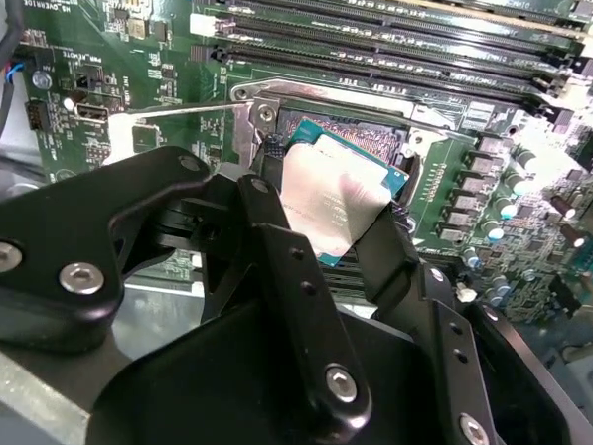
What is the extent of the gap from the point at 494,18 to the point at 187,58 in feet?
0.411

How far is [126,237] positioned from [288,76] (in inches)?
4.34

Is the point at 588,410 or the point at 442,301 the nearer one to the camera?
the point at 442,301

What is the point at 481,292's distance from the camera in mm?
240

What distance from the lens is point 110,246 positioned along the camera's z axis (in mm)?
70

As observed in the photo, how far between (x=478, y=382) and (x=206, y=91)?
15.2 cm

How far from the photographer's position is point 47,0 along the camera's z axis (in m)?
0.155

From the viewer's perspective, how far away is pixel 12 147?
0.207m

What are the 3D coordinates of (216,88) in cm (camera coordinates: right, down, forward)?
(-3.5, -5.9, 17.3)

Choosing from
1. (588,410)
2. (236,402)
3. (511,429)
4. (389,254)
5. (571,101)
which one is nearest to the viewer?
(236,402)

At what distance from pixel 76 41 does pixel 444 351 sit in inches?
7.06

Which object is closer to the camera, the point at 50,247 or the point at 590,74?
the point at 50,247

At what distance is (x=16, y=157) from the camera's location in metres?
0.211

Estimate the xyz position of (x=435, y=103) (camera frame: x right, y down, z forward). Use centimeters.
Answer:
(6.2, -5.3, 17.4)

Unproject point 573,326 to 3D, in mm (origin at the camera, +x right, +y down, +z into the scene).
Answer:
(161, 60, 226)

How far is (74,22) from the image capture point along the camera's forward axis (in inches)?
6.26

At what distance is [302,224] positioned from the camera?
0.507ft

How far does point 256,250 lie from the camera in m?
0.087

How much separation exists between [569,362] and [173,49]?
0.247 m

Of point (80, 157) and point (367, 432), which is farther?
point (80, 157)

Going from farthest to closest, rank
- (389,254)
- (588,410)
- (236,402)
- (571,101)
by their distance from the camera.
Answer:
(588,410)
(571,101)
(389,254)
(236,402)

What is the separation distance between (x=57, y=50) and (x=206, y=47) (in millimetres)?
71

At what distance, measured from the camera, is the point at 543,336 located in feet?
0.808
